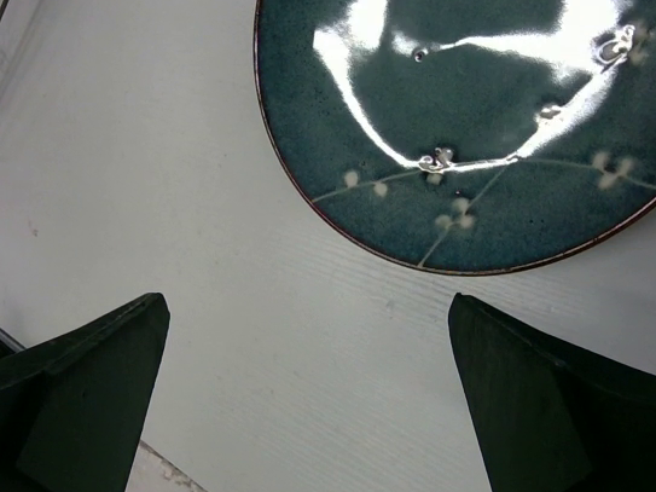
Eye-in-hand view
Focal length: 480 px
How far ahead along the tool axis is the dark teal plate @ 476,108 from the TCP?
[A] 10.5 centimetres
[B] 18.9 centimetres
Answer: [A]
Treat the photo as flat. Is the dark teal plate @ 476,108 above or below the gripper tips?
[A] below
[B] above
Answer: [B]
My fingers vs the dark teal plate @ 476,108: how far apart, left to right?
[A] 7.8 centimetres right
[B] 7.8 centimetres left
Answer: [A]
